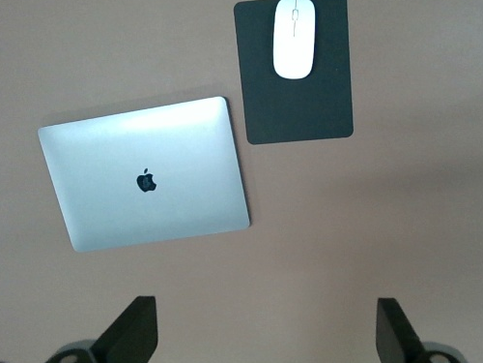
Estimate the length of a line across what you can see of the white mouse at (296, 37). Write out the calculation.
Actual size: about 5.7 cm
Edges: (273, 37), (314, 37)
Size in pixels = 314 - 273 = 41 px
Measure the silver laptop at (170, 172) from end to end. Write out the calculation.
Actual size: about 30.4 cm
Edges: (56, 193), (237, 161)
Size in pixels = sqrt((237 - 56)^2 + (193 - 161)^2) = 184 px
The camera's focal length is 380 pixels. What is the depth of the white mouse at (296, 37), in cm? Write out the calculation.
Distance from the camera = focal length * actual size / size in pixels = 380 * 5.7 / 41 = 52.8 cm
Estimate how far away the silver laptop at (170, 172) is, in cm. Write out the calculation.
Distance from the camera = focal length * actual size / size in pixels = 380 * 30.4 / 184 = 62.8 cm
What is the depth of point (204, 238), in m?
0.622
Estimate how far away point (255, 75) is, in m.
0.565
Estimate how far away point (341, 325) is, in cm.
64.7
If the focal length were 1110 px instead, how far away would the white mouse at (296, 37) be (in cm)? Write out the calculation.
Distance from the camera = focal length * actual size / size in pixels = 1110 * 5.7 / 41 = 154.3 cm
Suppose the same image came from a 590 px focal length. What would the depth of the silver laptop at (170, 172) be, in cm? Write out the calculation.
Distance from the camera = focal length * actual size / size in pixels = 590 * 30.4 / 184 = 97.5 cm
